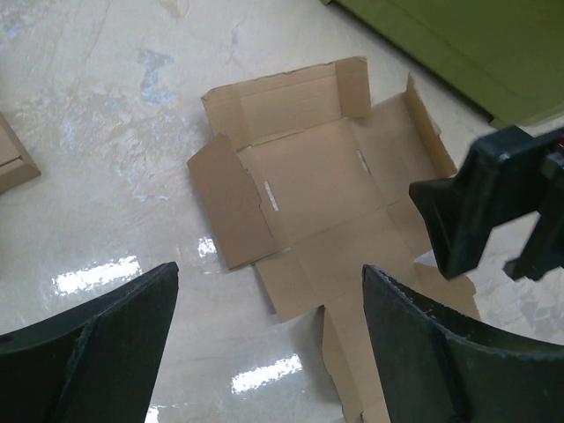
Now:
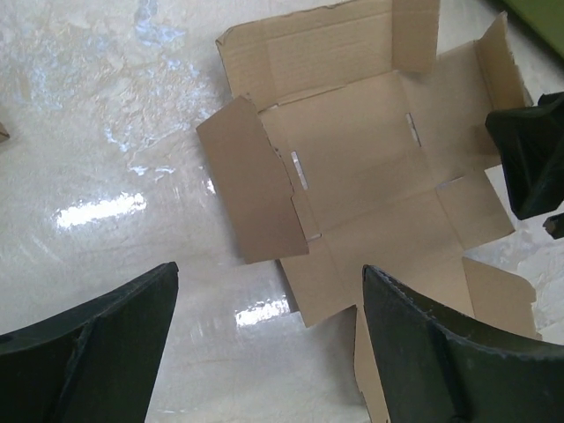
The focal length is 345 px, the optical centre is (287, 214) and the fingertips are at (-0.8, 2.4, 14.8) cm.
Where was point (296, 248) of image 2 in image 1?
[268, 250]
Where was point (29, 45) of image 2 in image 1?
[61, 107]
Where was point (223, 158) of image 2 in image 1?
[208, 182]
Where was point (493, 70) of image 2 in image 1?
[414, 113]
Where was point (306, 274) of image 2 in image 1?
[279, 278]
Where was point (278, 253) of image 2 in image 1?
[253, 256]
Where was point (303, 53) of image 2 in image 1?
[269, 106]
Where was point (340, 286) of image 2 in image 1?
[309, 289]
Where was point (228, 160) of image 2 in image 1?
[212, 184]
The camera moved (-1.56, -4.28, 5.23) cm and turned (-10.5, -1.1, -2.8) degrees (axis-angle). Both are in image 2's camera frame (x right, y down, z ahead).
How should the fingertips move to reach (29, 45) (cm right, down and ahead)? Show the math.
Match in image 1: (61, 107)
Lens distortion: small
Without the rotation = (61, 107) rotated by (10.5, 1.1, 2.8) degrees = (60, 23)
Disparity in x = 60 − 29 = 31 px
Pixels from centre = 60 − 287 = -227 px
Depth = (focal length × move right − pixels from centre × move ahead) ÷ disparity = (345 × (-1.56) − (-227) × 5.23) ÷ 31 = (-538.2 − (-1187.21)) ÷ 31 = 649.01 ÷ 31 = 20.9 cm
Right of the camera ≈ -15.8 cm
Down from the camera ≈ -10.4 cm
From the fingertips = (right, down, depth) − fingertips = (-15.8, -10.4, 20.9) − (-0.8, 2.4, 14.8) = (-15.0, -12.8, 6.1) cm
Would the fingertips close on that exact spot? no
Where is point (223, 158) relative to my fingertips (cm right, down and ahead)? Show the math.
Match in image 1: (208, 182)
Lens distortion: small
Without the rotation = (208, 182) rotated by (10.5, 1.1, 2.8) degrees = (216, 113)
Disparity in y = 113 − 158 = -45 px
Pixels from centre = 113 − 214 = -101 px
Depth = (focal length × move down − pixels from centre × move ahead) ÷ disparity = (345 × (-4.28) − (-101) × 5.23) ÷ (-45) = (-1476.6 − (-528.23)) ÷ (-45) = -948.37 ÷ (-45) = 21.1 cm
Right of the camera = (x − centre x) × depth ÷ focal length = (223 − 287) × 21.1 ÷ 345 = -3.9 cm
Down from the camera = (y − centre y) × depth ÷ focal length = (158 − 214) × 21.1 ÷ 345 = -3.4 cm
From the fingertips = (right, down, depth) − fingertips = (-3.9, -3.4, 21.1) − (-0.8, 2.4, 14.8) = (-3.1, -5.8, 6.3) cm
Would the fingertips close on that exact spot? no
